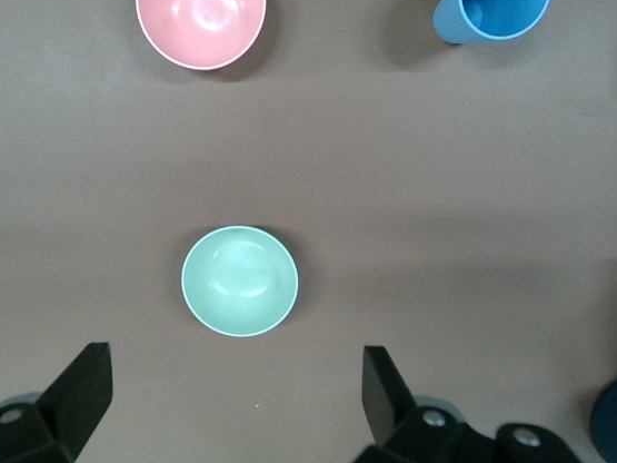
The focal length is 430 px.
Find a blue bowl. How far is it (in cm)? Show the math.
Position in the image: (240, 277)
Edge pixels: (182, 281), (297, 281)
Span in pixels = 297 − 182 = 115 px
Real span ≈ 13.6 cm
Depth = focal length × real span ÷ span in pixels = 430 × 13.6 ÷ 115 = 50.9 cm
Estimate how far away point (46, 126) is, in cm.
52.0
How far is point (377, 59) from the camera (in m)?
0.497
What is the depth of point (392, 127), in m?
0.510
